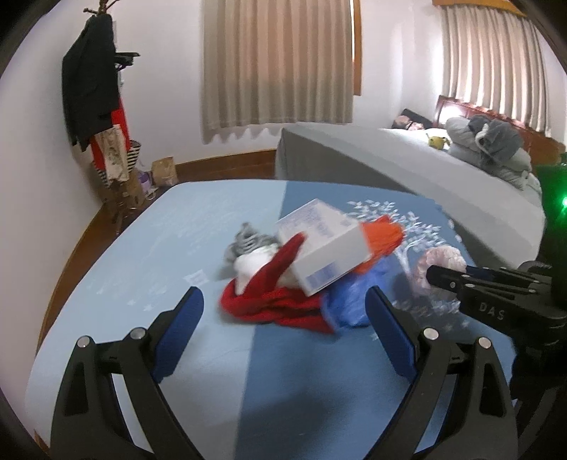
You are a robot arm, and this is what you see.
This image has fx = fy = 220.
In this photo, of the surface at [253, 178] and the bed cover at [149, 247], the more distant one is the surface at [253, 178].
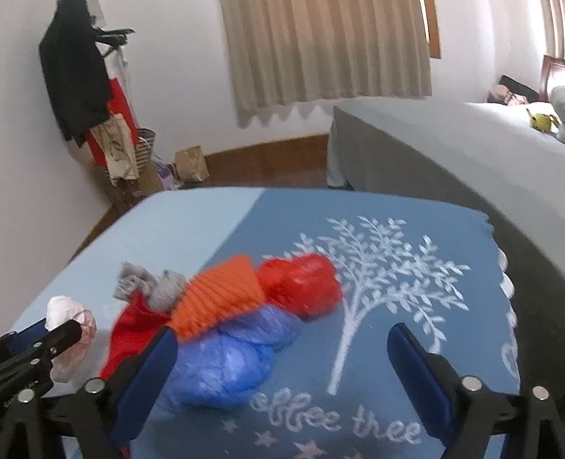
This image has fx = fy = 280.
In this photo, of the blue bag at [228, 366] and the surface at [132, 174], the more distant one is the surface at [132, 174].
